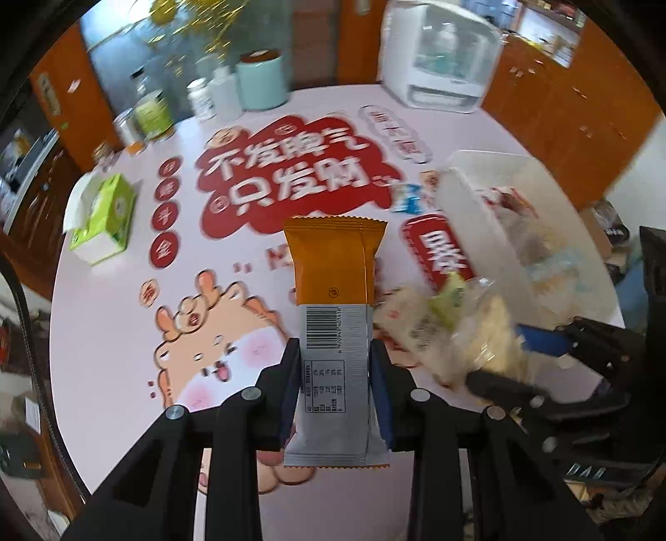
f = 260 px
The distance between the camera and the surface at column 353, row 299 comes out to 4 inches.
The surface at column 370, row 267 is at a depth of 5 inches.
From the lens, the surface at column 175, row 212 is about 13 inches away.
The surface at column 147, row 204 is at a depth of 14 inches.
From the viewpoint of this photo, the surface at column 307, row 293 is 5 inches away.
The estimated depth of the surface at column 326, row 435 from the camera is 4 inches.
